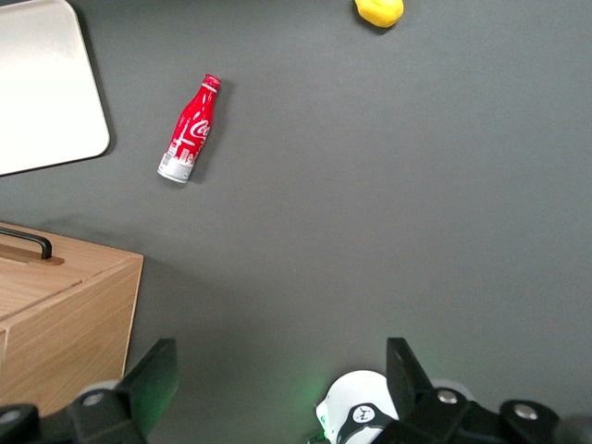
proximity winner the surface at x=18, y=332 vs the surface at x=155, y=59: The surface at x=18, y=332
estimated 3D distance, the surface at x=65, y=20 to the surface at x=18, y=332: 531 millimeters
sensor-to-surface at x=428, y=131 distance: 637 millimeters
